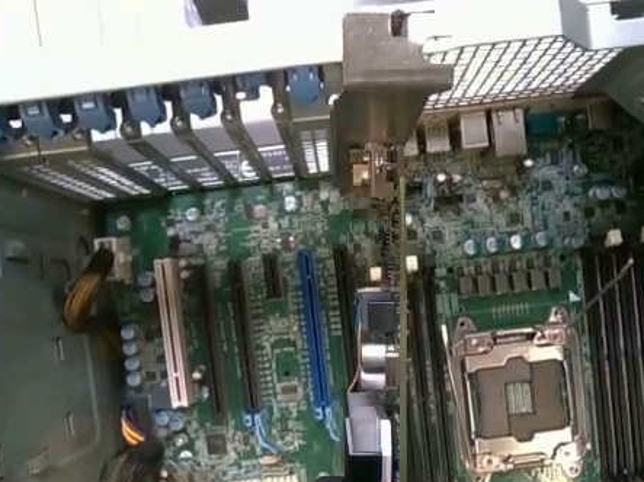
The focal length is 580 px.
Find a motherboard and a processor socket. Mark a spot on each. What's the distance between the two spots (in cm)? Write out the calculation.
Motherboard: pixel (250, 270), depth ≈ 33.7 cm
Processor socket: pixel (515, 378), depth ≈ 33.6 cm
Offset in the image plane ≈ 16.7 cm
Depth offset = 33.7 - 33.6 = 0.1 cm
Total distance = √(offset in the image plane² + depth offset²) = √(16.7² + 0.1²) = 16.7 cm
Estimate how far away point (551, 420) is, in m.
0.337
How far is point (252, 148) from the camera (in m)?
0.262
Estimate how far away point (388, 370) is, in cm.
15.4
